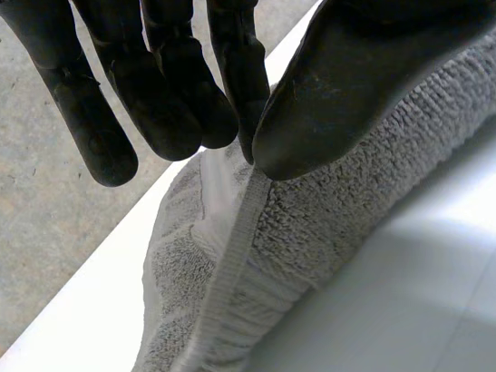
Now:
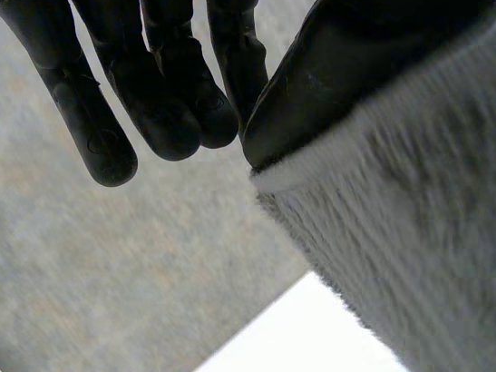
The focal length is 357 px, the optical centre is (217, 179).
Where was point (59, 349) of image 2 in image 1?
out of view
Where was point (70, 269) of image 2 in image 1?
out of view
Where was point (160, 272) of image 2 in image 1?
out of view
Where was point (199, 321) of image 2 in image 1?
[57, 238]
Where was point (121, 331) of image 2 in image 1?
out of view
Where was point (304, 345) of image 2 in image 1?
[145, 227]
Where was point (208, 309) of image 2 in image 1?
[64, 225]
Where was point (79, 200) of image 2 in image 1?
out of view
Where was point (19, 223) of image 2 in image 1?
out of view
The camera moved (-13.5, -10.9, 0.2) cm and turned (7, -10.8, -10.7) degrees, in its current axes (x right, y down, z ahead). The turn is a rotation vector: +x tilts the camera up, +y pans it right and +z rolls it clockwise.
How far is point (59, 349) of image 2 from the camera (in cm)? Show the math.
Same point in image 1: out of view, so can't triangulate
Depth by eye ≈ 53.3 cm
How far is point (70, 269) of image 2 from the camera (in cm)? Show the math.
Same point in image 1: out of view, so can't triangulate
Depth by eye ≈ 54.1 cm
